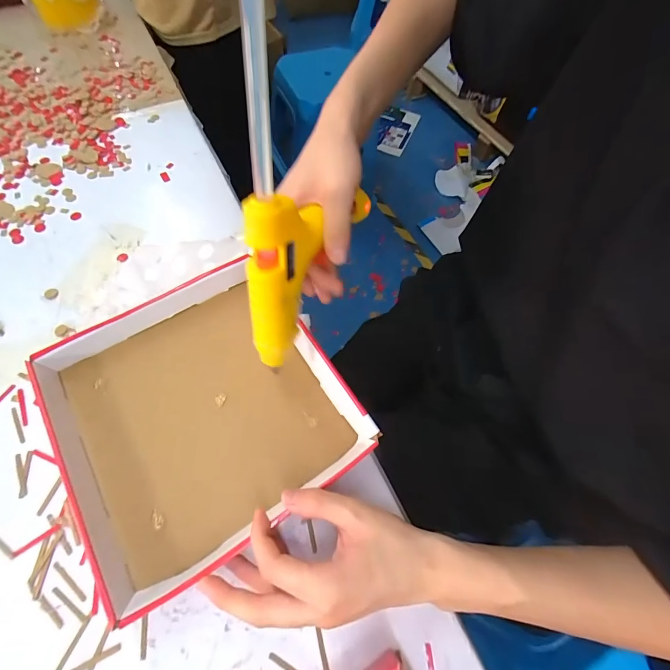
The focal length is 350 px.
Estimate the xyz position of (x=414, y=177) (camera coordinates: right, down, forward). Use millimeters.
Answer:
(374, -756, 1645)

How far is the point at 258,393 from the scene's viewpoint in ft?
1.150

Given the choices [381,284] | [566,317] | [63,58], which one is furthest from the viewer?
[381,284]

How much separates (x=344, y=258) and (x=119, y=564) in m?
0.312

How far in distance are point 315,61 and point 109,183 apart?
98.9 centimetres

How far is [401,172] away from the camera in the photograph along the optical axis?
1.640 m

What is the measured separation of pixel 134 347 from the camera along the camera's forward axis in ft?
1.168

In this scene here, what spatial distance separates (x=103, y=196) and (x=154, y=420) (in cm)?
32.8

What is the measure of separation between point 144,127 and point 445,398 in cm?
60.6

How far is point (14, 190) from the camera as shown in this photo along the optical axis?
440mm

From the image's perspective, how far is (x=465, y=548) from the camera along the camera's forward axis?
0.293 m

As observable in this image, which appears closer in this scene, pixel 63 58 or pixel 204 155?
pixel 204 155

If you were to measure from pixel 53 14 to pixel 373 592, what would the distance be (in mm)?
1000

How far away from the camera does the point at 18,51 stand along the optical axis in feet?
1.839

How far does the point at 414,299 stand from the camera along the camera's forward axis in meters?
0.594

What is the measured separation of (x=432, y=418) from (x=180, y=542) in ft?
1.015

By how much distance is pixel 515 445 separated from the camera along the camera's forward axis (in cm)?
41.4

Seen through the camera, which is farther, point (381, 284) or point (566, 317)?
point (381, 284)

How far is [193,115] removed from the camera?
55.0cm

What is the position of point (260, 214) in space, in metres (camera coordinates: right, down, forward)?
(-0.051, -0.082, 0.226)

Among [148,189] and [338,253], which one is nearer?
[338,253]

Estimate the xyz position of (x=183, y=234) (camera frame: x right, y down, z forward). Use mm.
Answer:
(-197, -131, 432)

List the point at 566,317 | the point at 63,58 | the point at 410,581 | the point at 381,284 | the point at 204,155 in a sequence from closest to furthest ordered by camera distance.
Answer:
the point at 410,581, the point at 566,317, the point at 204,155, the point at 63,58, the point at 381,284
